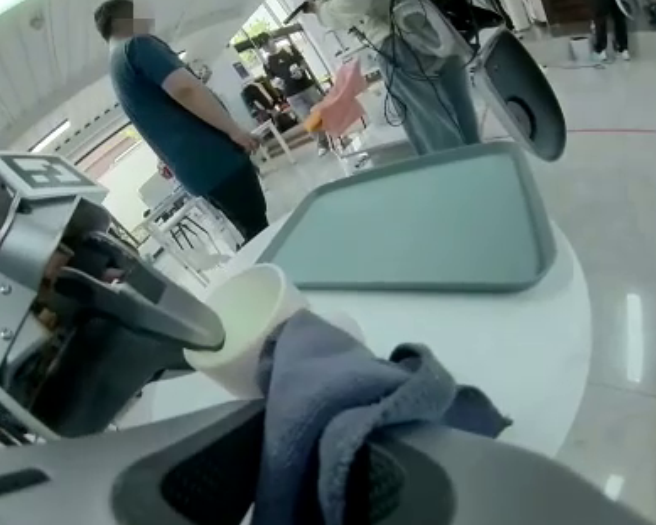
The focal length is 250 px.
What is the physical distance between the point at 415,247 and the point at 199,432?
23.7 centimetres

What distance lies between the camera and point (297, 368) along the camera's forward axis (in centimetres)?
9.7

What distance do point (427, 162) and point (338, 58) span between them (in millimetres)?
3925

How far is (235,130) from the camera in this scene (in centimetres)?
94.3

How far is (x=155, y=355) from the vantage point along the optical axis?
0.126m

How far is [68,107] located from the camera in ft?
6.349

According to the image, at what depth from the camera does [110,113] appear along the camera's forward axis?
9.115ft

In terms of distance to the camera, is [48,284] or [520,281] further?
[520,281]

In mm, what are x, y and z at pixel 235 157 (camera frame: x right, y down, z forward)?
(-379, -448, 992)

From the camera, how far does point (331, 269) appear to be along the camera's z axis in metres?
0.291

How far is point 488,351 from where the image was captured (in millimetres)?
149

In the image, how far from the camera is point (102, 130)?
2768mm

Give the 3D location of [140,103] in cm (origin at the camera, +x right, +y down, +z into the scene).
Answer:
(-69.3, -63.1, 73.9)

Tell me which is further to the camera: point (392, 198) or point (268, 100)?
point (268, 100)

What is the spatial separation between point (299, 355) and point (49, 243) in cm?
12.2

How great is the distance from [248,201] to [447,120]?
2.998 ft

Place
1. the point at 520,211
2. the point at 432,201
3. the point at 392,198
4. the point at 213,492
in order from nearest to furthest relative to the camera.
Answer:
the point at 213,492, the point at 520,211, the point at 432,201, the point at 392,198

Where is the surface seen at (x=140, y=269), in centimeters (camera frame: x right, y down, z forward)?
(-10.4, 0.3, 12.0)

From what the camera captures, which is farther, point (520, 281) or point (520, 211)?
point (520, 211)

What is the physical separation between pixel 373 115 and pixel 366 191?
1.301 m

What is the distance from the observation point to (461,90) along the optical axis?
2.772 ft

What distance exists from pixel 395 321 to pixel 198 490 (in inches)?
6.81

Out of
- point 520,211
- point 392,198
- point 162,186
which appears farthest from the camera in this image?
point 162,186
